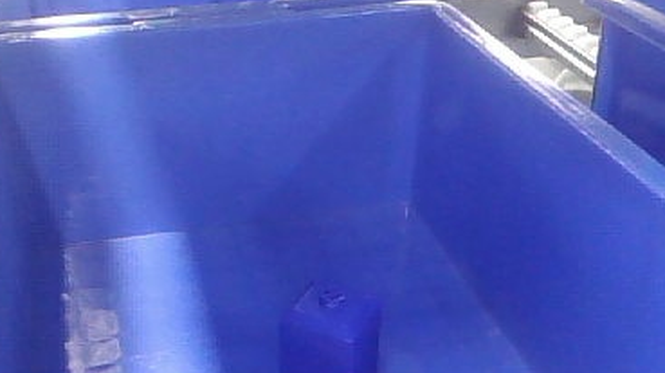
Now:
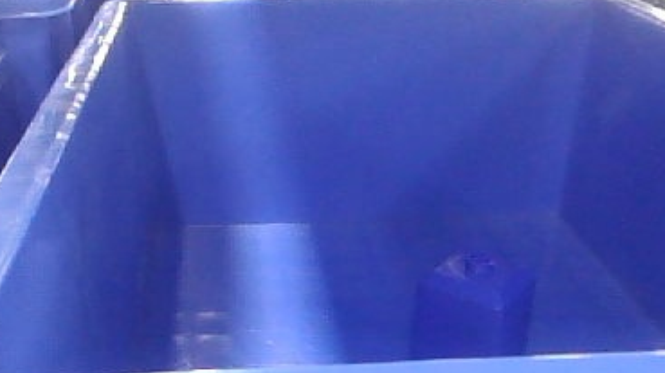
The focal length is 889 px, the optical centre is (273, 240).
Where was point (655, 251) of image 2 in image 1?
[487, 252]
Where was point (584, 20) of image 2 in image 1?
[419, 34]
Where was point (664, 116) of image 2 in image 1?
[487, 134]
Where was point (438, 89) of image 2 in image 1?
[293, 102]
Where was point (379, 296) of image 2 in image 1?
[253, 307]
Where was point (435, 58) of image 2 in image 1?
[288, 75]
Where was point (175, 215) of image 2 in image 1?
[56, 238]
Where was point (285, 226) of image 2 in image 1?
[162, 236]
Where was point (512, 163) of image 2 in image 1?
[366, 162]
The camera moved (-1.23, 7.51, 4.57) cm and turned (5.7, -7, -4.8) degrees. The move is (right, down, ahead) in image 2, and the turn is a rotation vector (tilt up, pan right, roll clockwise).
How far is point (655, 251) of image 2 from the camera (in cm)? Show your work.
In image 1: (487, 252)
Lens distortion: small
Corrected for the turn = (487, 252) rotated by (-5.7, 7, 4.8) degrees = (602, 366)
Disparity in y = 366 - 251 = 115 px
Pixels from centre = 366 - 240 = 126 px
Depth = (focal length * move down - pixels from centre * move ahead) / disparity = (889 * 7.51 - 126 * 4.57) / 115 = (6676.39 - 575.82) / 115 = 6100.57 / 115 = 53.0 cm
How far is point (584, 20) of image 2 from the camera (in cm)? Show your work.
In image 1: (419, 34)
Lens distortion: small
Corrected for the turn = (419, 34) rotated by (-5.7, 7, 4.8) degrees = (543, 138)
Disparity in y = 138 - 20 = 118 px
Pixels from centre = 138 - 240 = -102 px
Depth = (focal length * move down - pixels from centre * move ahead) / disparity = (889 * 7.51 - (-102) * 4.57) / 118 = (6676.39 - (-466.14)) / 118 = 7142.53 / 118 = 60.5 cm
